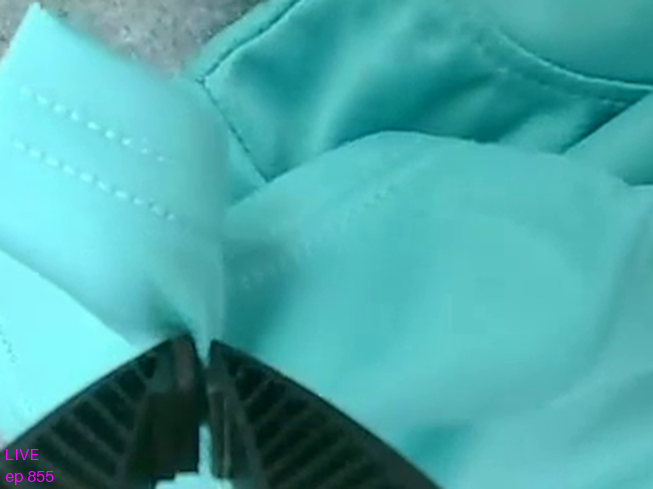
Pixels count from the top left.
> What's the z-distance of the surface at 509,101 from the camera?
18.1 centimeters
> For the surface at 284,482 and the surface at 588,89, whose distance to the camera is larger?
the surface at 588,89
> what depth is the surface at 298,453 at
10.7 centimeters
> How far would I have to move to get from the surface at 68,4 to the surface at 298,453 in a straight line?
13.3 centimeters
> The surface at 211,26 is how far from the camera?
19.7 centimeters
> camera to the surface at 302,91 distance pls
18.1 centimeters
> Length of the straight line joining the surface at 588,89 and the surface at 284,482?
11.2 centimeters
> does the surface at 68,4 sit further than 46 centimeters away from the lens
no
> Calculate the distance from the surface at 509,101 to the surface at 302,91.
4.2 centimeters
